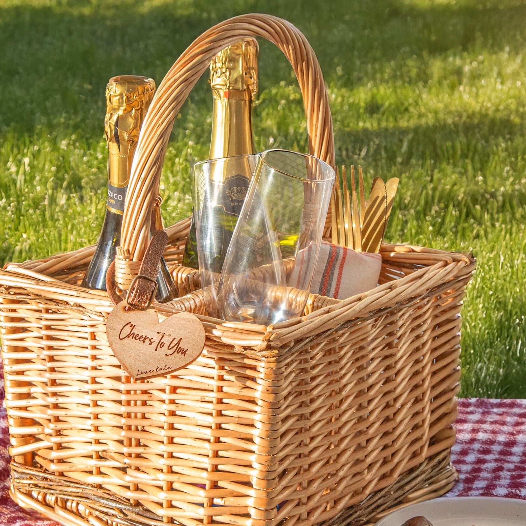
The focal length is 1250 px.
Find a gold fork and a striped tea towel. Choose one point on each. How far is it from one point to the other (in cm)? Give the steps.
Gold fork: pixel (361, 211), depth ≈ 106.6 cm
Striped tea towel: pixel (337, 271), depth ≈ 100.4 cm
Offset in the image plane ≈ 5.9 cm
Depth offset = 106.6 - 100.4 = 6.2 cm
Total distance = √(offset in the image plane² + depth offset²) = √(5.9² + 6.2²) = 8.6 cm
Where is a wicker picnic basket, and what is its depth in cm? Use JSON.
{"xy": [244, 399], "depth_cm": 84.6}
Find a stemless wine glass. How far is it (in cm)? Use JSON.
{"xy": [276, 239], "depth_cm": 90.4}
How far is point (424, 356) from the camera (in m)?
0.995
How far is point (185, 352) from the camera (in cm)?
82.4
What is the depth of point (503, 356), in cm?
137.5
